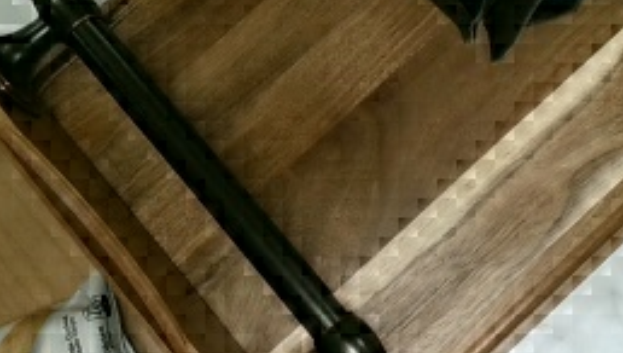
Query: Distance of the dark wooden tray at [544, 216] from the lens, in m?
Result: Maybe 0.432 m.
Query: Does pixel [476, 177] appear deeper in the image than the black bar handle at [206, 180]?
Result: Yes
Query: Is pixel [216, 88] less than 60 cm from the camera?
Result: Yes
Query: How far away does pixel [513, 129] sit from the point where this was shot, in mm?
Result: Its depth is about 440 mm.
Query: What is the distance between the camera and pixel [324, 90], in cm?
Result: That's 44.9 cm.
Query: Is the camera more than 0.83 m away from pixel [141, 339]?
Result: No
